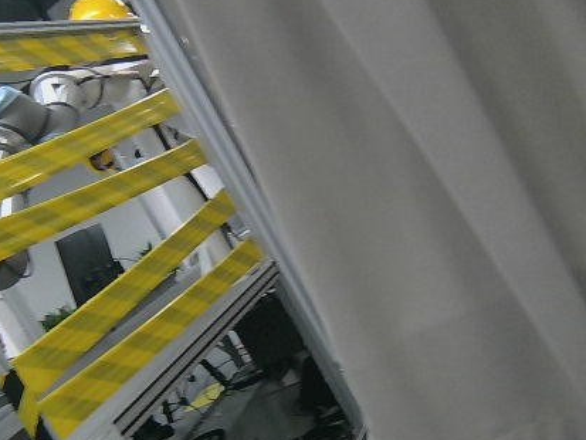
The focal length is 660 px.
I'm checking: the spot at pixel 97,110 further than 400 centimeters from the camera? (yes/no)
No
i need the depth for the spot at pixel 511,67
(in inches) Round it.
~32 inches
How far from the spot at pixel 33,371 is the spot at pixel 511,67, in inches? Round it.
~41 inches
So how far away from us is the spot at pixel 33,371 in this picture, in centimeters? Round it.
~130 centimeters
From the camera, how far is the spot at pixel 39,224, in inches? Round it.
~59 inches
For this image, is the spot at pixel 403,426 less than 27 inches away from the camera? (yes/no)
No
